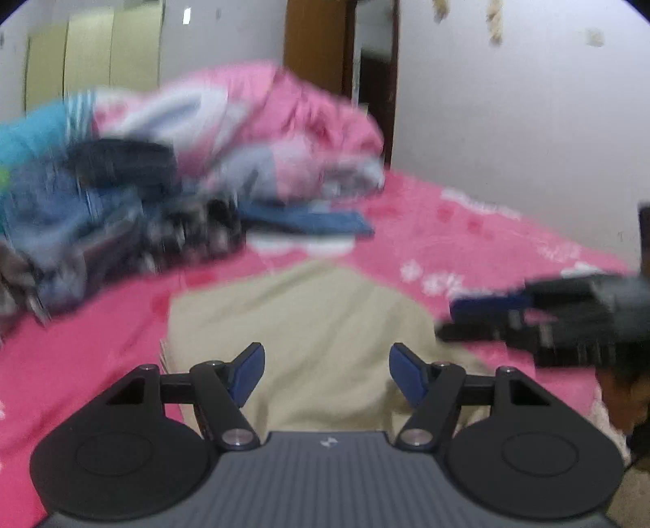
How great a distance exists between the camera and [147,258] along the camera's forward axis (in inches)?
14.53

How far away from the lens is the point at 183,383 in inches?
3.38

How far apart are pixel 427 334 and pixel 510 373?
0.173 meters

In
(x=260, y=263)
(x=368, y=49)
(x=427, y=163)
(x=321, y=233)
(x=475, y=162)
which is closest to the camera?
(x=260, y=263)

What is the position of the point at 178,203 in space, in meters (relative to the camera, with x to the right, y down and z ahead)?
(-0.226, -0.114, 0.413)

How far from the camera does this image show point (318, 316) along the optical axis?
0.255 meters

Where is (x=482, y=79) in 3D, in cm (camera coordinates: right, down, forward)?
(90.1, -114.7, 129.5)

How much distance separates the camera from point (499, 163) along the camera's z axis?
1.414 meters

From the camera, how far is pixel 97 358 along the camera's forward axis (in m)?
0.227

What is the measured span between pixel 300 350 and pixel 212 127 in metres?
0.508

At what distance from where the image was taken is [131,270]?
1.203 ft

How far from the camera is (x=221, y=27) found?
163.8cm

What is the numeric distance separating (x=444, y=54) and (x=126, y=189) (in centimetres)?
198.9

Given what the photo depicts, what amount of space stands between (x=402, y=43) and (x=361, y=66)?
0.694 metres

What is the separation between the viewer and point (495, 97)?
1.279 m

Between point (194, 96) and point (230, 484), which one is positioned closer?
point (230, 484)

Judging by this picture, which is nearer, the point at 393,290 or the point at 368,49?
the point at 393,290

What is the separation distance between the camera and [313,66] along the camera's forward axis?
81.21 inches

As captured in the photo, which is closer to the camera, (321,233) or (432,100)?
(321,233)

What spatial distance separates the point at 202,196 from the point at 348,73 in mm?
2446

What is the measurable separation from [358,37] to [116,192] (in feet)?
9.171

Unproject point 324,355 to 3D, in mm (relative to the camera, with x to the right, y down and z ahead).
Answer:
(-1, 57, 219)

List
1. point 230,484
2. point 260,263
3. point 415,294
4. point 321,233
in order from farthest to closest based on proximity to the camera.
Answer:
point 321,233 → point 260,263 → point 415,294 → point 230,484
